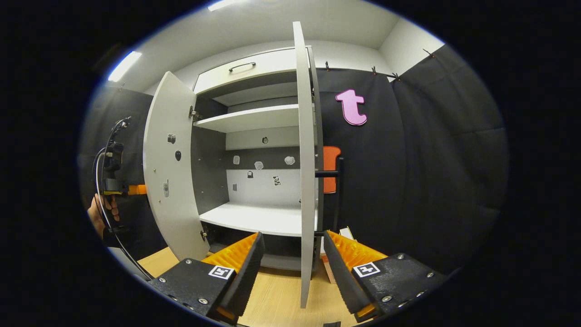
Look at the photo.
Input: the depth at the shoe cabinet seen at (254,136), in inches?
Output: 27.8 in
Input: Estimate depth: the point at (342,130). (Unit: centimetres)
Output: 80.8 cm
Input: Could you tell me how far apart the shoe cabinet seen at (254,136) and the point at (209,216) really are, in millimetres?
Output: 494 mm
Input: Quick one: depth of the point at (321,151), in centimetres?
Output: 38.7 cm
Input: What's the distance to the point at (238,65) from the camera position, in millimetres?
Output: 404 mm
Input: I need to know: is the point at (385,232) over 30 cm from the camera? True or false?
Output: True
